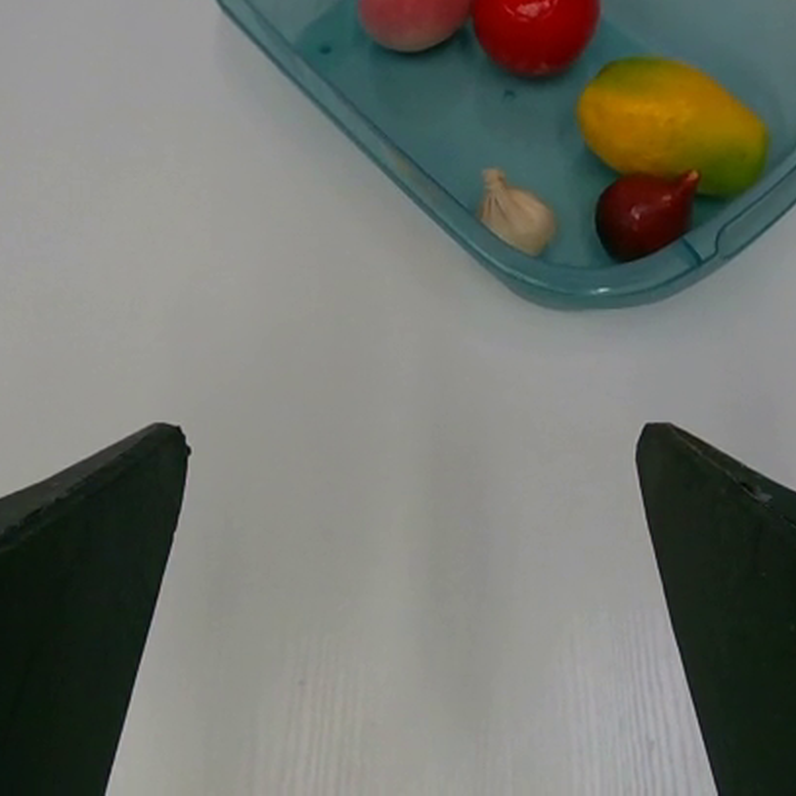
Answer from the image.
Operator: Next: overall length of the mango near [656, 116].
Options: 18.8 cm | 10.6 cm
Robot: 10.6 cm
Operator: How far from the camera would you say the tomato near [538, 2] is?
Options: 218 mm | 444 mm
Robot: 444 mm
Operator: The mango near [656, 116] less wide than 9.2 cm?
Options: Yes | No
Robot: Yes
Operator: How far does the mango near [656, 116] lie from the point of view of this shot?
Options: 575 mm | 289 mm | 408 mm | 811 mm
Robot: 408 mm
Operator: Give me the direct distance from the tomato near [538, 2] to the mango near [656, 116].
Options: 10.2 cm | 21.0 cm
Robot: 10.2 cm
